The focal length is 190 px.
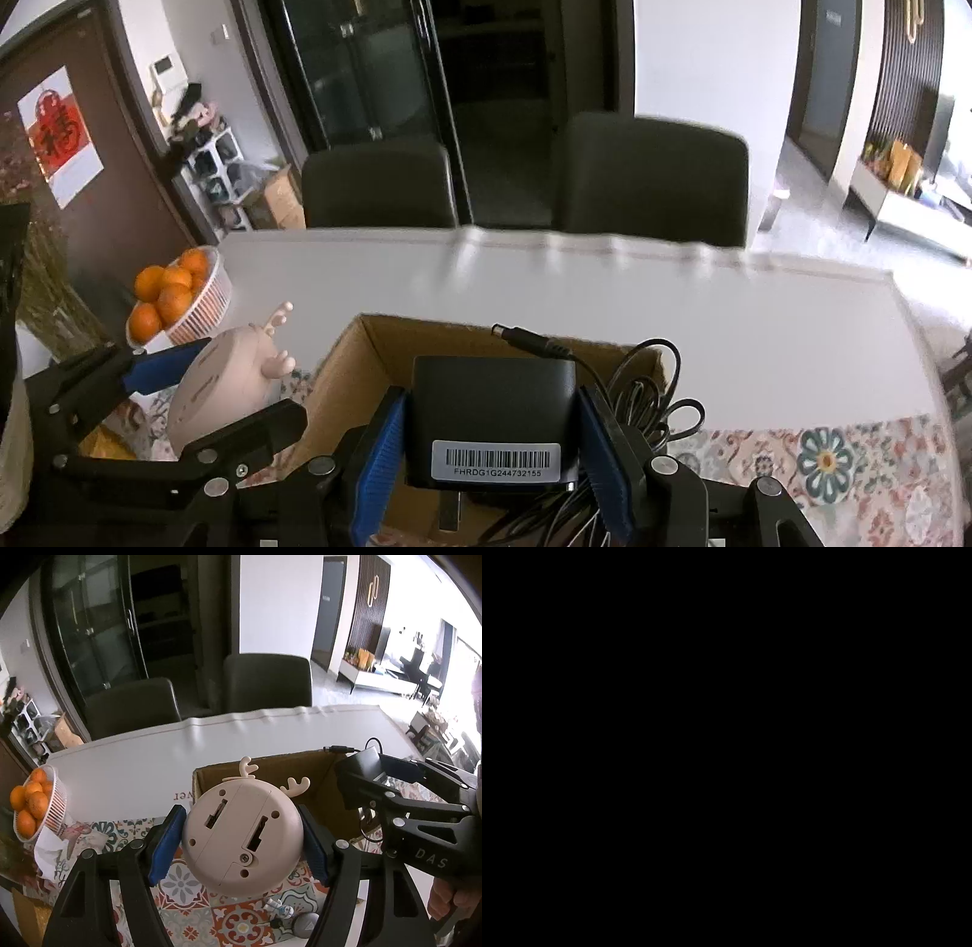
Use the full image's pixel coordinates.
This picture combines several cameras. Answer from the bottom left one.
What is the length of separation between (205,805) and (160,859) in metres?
0.041

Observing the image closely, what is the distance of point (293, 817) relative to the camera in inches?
3.56

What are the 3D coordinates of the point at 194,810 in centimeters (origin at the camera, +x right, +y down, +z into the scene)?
(-2.6, 2.9, 10.3)

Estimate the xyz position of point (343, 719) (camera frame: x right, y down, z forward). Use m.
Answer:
(0.370, -0.142, 0.570)

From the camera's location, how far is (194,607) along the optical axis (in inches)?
40.22

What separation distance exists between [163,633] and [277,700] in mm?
2649

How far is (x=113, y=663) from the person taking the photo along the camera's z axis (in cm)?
105.8

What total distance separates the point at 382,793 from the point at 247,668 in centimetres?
68.2

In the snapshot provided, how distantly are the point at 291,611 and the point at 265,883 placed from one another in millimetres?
1473

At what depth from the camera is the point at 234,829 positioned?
0.302ft

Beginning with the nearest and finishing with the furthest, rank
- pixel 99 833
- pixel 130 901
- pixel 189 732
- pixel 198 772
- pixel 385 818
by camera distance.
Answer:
pixel 130 901 < pixel 385 818 < pixel 198 772 < pixel 99 833 < pixel 189 732

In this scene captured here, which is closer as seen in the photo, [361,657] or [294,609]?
[294,609]

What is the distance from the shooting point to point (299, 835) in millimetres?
87

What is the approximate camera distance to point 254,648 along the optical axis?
1.170 meters

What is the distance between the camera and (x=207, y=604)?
0.988 metres

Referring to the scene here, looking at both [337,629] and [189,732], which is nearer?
[189,732]

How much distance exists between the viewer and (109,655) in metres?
0.993
